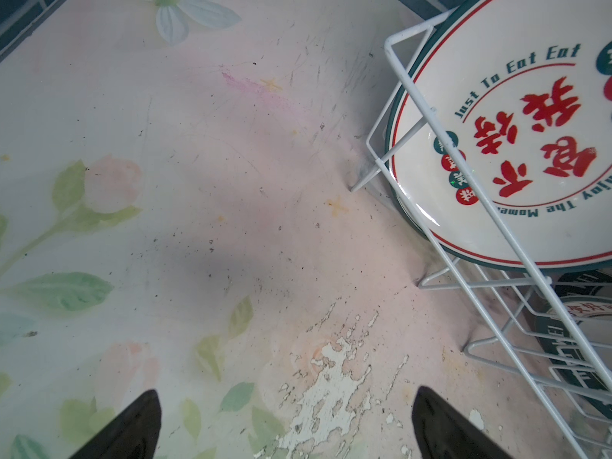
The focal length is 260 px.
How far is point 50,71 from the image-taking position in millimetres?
204

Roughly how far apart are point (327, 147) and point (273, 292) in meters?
0.154

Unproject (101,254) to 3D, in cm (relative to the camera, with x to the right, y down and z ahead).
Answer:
(-15.1, 1.7, 17.6)

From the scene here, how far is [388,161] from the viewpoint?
0.849ft

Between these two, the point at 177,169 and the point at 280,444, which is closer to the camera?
the point at 280,444

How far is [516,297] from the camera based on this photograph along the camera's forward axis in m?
0.313

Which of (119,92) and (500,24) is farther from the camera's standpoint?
(119,92)

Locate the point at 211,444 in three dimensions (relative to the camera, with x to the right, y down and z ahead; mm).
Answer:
(-67, 140, 164)

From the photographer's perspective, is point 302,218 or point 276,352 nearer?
point 276,352

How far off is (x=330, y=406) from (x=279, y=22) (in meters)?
0.375

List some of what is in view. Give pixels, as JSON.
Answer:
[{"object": "rack", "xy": [444, 137]}]

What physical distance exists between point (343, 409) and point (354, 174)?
0.207 meters

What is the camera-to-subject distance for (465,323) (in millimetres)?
275

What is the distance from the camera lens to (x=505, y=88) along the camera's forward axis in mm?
208

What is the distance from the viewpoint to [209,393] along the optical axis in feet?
0.569

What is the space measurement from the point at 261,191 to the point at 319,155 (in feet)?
0.247

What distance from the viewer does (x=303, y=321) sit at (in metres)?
0.215

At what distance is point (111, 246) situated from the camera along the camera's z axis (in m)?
0.180
